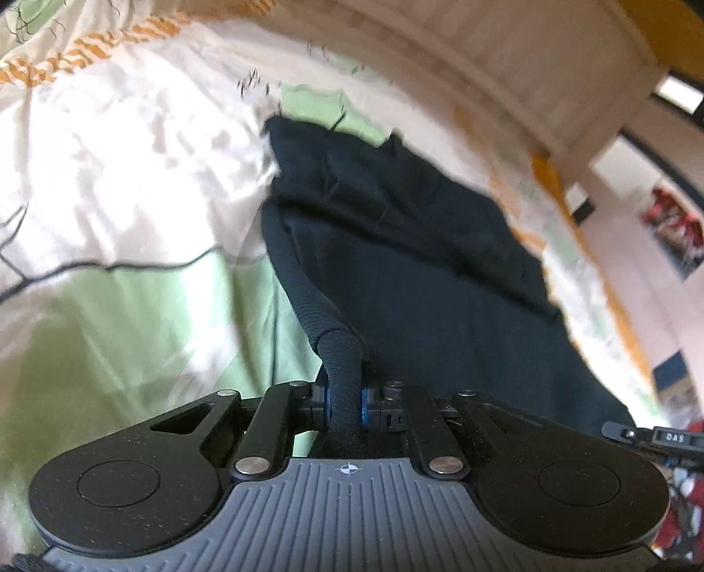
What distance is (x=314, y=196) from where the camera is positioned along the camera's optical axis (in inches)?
11.05

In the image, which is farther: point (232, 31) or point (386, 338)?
point (232, 31)

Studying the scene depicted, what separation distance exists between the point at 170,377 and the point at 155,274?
6.4cm

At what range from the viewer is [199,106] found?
0.29m

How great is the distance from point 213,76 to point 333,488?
1.611 ft

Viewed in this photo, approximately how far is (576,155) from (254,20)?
4.664 feet

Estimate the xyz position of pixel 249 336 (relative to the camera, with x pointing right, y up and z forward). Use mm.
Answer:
(-54, -24, 175)

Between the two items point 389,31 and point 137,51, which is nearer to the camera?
point 137,51

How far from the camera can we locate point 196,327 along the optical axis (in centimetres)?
16.3

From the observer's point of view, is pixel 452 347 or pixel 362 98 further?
pixel 362 98

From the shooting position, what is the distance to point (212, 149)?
0.27 meters

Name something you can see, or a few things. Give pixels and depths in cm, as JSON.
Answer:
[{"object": "dark jacket", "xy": [440, 308], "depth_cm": 28.6}, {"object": "patterned bed cover", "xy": [110, 198], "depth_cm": 17.2}]

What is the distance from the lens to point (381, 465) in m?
0.06

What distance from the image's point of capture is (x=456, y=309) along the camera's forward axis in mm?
297

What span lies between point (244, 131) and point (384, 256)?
201 millimetres

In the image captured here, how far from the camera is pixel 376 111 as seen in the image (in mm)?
597

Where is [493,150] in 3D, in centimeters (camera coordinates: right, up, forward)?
(51.3, 50.6, 100.1)

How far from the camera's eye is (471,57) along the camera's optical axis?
99.2 centimetres
